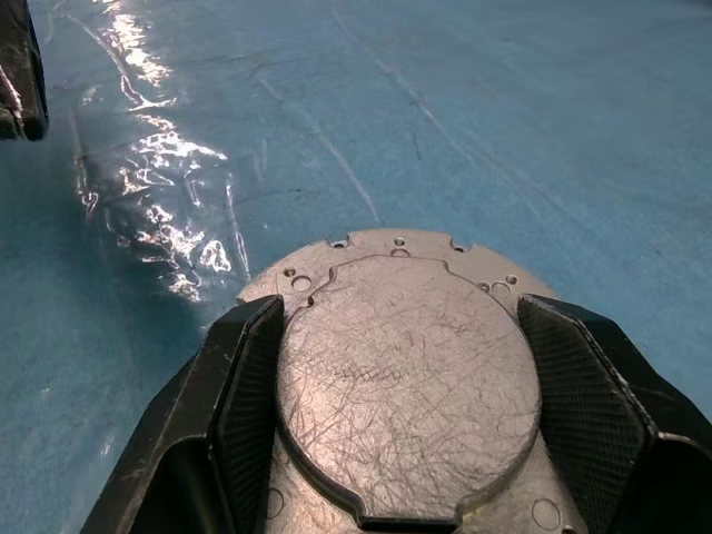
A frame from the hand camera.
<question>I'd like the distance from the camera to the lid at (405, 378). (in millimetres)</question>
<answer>85 millimetres</answer>
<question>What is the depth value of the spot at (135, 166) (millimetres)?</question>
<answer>204 millimetres</answer>
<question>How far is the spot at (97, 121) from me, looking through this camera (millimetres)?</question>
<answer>227 millimetres</answer>
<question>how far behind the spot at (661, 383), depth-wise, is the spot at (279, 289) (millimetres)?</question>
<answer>44 millimetres</answer>
